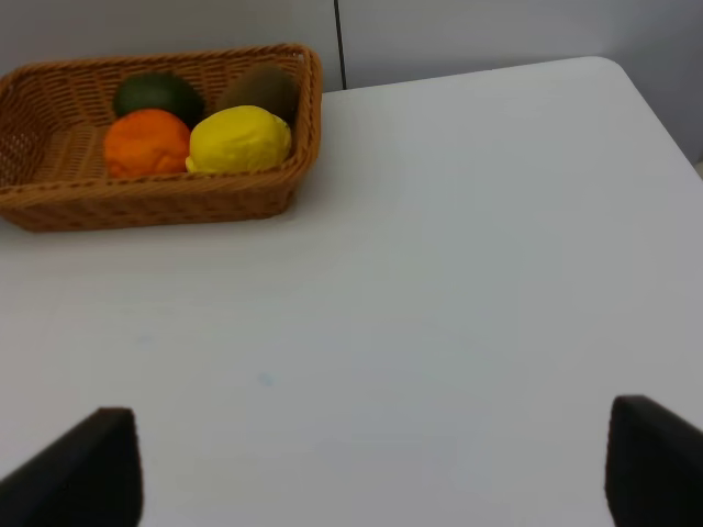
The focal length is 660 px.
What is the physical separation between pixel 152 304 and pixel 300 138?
0.17m

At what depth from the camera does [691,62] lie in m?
0.70

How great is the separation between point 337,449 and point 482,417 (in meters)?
0.09

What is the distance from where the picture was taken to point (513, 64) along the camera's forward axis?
0.69 meters

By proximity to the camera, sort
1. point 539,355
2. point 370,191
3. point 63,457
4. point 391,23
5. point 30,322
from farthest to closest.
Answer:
point 391,23 > point 370,191 > point 30,322 > point 539,355 > point 63,457

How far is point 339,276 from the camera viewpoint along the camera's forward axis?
50.9 centimetres

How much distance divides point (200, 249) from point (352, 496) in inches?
9.67

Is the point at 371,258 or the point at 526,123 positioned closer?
the point at 371,258

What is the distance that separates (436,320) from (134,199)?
24.3 centimetres

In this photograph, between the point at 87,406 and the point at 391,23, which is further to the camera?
the point at 391,23

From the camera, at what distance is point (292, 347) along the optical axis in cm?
46.7

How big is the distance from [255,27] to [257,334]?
1.068 ft

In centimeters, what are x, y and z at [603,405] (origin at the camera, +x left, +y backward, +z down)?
(-15.8, -41.6, 8.5)

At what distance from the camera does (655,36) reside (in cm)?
67.5

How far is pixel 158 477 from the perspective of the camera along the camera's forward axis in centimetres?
41.0

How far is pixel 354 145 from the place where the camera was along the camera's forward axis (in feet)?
2.03

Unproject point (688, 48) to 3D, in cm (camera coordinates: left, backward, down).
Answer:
(-34.8, -68.7, -22.6)

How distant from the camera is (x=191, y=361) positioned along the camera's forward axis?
1.530ft

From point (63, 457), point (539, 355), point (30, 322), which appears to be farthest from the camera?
point (30, 322)

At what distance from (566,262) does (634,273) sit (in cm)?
4.7

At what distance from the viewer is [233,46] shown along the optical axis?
25.88 inches

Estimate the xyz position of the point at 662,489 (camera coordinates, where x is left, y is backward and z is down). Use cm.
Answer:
(-4.6, -9.8, 3.3)

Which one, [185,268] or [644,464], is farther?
[185,268]
